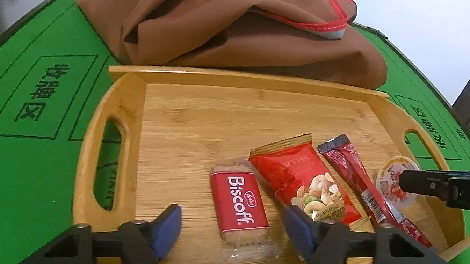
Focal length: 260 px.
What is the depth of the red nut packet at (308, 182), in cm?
18.7
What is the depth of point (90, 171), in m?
0.15
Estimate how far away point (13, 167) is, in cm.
17.0
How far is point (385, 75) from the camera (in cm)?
31.9
